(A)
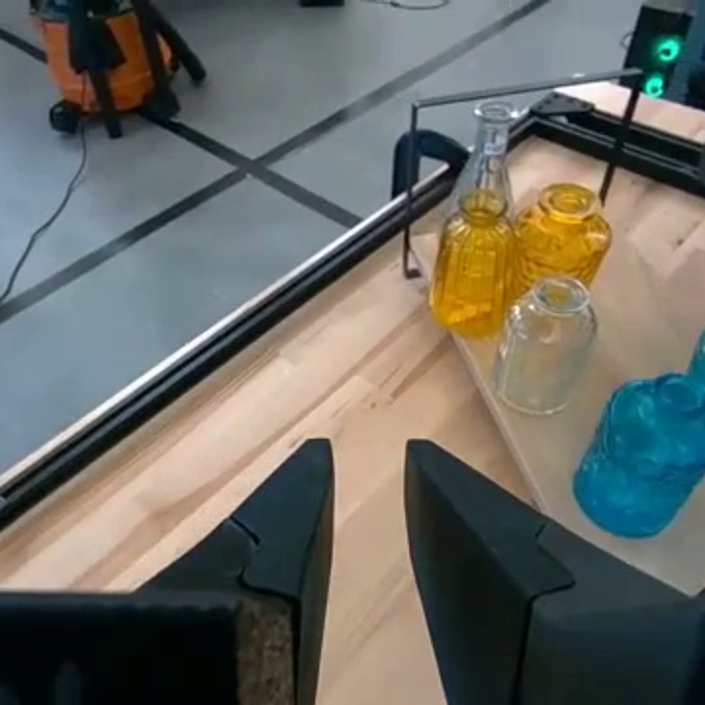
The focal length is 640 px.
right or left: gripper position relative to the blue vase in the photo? left
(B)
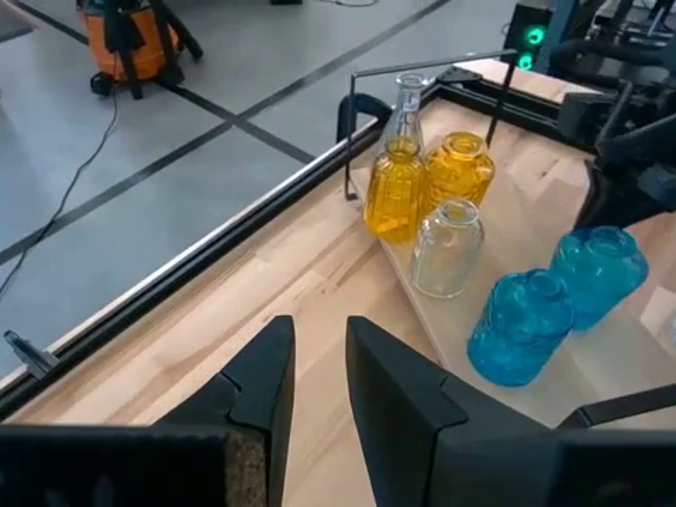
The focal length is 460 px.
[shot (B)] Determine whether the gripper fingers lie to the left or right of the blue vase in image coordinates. left
